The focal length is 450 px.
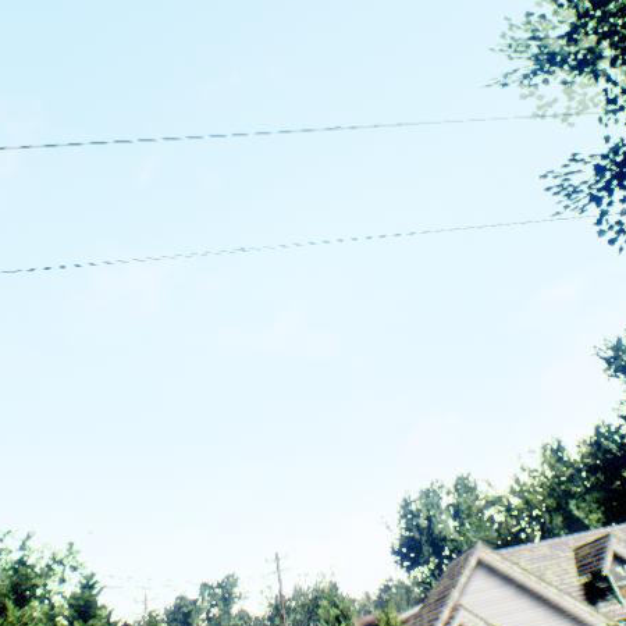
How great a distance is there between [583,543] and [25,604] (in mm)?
32271

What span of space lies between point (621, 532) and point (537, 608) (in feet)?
36.2

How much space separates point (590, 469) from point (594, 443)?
178 inches

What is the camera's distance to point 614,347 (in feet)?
259

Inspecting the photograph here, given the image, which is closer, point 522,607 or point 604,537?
point 522,607

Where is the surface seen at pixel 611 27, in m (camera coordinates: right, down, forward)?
(5.09, -4.94, 7.15)

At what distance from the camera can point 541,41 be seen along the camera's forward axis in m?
7.77

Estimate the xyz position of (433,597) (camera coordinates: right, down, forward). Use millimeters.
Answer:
(7029, 16273, 28264)

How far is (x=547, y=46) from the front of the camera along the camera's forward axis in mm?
8510

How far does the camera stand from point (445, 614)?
24.0 meters

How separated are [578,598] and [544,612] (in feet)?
6.06

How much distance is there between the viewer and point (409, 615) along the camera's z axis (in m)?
64.0

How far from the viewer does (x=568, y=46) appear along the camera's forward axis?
781 centimetres

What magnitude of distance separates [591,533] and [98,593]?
3564 cm

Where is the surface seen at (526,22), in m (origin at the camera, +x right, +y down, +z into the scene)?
(3.83, -5.27, 7.49)

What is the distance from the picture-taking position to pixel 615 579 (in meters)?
33.1

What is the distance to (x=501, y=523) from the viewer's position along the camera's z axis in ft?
259

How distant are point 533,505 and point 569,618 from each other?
199 ft

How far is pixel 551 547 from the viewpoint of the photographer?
3057cm
